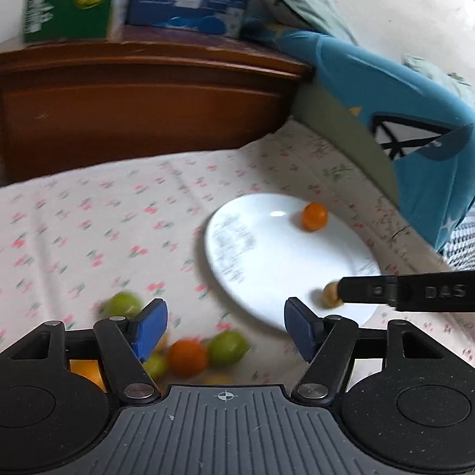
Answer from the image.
Query: With the gripper opened to 60 mm, will the orange seen at <314, 215> fit between the fingers?
Result: yes
Query: Using depth, how far is the white plate seen at <278, 260> from the blue cushion seen at <425, 145>?
Result: 217 mm
Query: If I drew a straight line from the orange seen at <314, 215> to the dark wooden headboard seen at <139, 117>, how long would it be?
Result: 275 mm
